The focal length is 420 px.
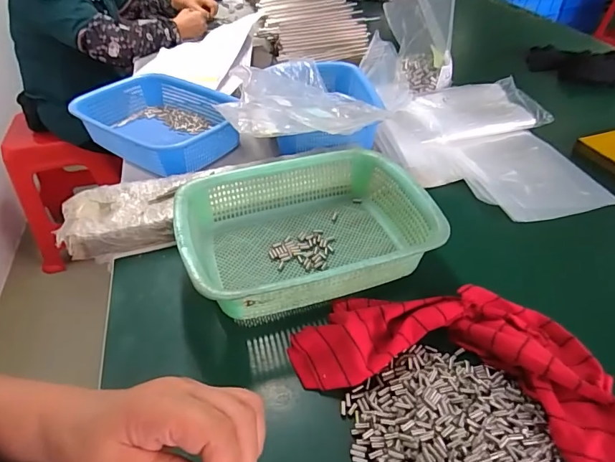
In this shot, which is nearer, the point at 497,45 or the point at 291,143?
the point at 291,143

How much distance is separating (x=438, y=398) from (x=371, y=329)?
0.296 ft

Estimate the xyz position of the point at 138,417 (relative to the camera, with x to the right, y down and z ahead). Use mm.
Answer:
(-93, 103, 232)

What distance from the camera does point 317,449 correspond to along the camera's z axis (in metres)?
0.373

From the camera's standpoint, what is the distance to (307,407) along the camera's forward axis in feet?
1.325

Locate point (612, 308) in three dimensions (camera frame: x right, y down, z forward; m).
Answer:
(0.464, 0.118, 0.641)

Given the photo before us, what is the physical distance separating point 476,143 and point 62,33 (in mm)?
999

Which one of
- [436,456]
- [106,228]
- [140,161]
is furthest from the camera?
[140,161]

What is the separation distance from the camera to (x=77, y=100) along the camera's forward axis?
0.737 metres

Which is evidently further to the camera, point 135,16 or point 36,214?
point 36,214

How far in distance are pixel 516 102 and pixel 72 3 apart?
1020 millimetres

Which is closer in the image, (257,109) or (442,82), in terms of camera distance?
(257,109)

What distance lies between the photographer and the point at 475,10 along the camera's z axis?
4.536ft

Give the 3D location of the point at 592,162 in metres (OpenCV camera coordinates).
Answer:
(0.467, -0.112, 0.690)

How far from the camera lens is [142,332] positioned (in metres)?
0.469

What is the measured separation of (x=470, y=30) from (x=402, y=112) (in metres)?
0.824

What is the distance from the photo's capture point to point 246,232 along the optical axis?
57.3 cm

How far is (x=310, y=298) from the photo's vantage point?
46.5 centimetres

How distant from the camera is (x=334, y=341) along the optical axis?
42.7 centimetres

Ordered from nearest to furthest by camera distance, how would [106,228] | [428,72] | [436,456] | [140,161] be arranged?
[436,456], [106,228], [140,161], [428,72]

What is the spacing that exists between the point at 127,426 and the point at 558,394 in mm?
355

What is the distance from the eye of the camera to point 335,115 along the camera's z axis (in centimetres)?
68.7

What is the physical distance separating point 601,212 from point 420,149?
0.289m
